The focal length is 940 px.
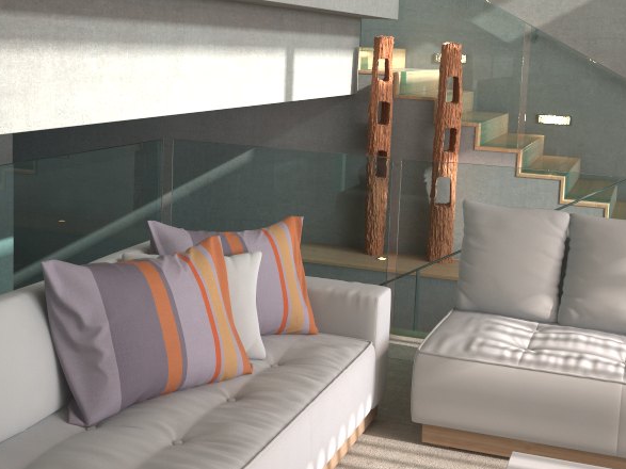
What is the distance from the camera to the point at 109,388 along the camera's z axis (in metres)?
2.98

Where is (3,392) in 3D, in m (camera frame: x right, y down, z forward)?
(-0.89, 0.45, 2.79)

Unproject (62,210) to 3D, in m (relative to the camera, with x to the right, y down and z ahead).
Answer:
(-1.22, -0.12, 4.65)

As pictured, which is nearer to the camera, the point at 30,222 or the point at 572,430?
the point at 572,430

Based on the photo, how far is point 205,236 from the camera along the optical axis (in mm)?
3674

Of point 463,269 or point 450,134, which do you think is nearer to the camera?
point 463,269

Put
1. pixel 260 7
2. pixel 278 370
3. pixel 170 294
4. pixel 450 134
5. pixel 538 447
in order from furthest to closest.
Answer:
pixel 450 134
pixel 260 7
pixel 538 447
pixel 278 370
pixel 170 294

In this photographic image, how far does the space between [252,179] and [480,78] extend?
7.77 ft

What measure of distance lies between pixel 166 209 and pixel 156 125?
0.71 m

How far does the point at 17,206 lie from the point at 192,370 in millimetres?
1607

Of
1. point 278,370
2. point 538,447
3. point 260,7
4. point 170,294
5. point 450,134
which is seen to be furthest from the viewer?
point 450,134

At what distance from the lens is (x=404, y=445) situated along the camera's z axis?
382cm

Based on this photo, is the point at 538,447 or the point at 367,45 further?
the point at 367,45

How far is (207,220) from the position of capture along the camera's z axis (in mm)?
5508

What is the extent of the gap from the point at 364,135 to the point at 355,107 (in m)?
0.23

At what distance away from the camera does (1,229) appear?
167 inches

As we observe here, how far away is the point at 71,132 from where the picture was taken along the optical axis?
8.13 meters

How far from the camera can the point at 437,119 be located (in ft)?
22.3

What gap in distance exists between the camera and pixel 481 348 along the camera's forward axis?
12.3 feet

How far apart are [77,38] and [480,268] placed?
6.52 ft

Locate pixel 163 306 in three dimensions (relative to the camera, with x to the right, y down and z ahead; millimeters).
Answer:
(-481, 230, 3093)

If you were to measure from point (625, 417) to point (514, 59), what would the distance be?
387cm

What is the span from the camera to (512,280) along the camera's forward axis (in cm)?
418
